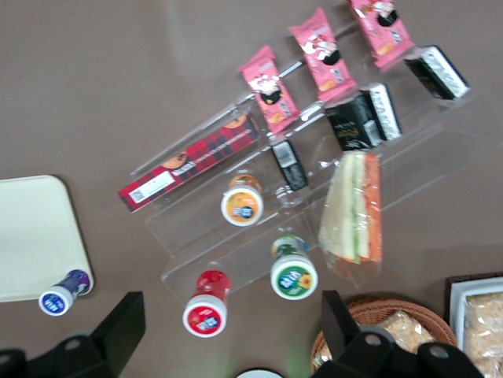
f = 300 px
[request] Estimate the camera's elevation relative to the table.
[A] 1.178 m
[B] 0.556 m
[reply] [B] 0.556 m
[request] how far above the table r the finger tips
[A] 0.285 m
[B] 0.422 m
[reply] [B] 0.422 m
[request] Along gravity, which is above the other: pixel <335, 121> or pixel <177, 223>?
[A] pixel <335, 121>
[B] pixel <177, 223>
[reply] [A] pixel <335, 121>
